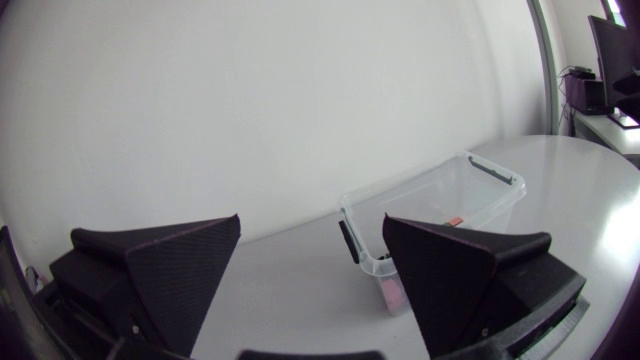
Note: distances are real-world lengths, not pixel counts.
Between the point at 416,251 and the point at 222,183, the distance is 59.6 centimeters.
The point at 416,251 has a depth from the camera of 7.2 centimeters.
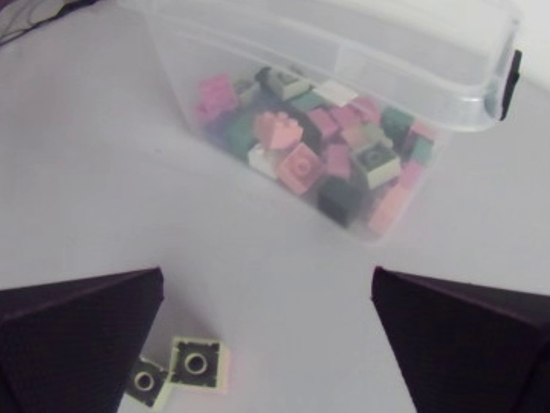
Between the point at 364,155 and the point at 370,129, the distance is 2.4 centimeters.
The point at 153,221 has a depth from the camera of 30.3 centimeters.
